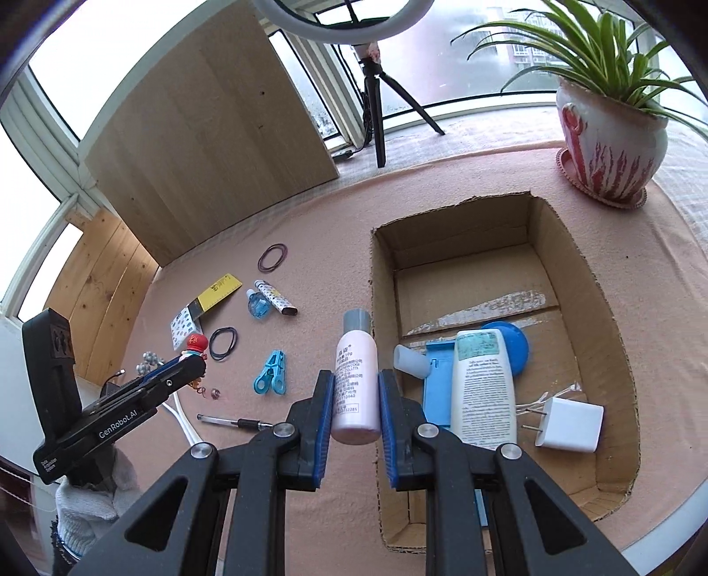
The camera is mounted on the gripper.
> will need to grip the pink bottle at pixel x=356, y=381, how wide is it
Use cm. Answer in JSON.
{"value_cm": 1.7}
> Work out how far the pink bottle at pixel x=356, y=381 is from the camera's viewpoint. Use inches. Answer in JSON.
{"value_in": 4.2}
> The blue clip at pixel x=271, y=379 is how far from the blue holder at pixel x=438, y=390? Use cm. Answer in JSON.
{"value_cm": 17.7}
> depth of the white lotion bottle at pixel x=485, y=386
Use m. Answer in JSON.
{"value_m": 0.162}
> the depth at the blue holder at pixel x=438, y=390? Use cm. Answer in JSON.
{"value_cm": 20.0}
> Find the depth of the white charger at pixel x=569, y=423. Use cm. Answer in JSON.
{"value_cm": 12.9}
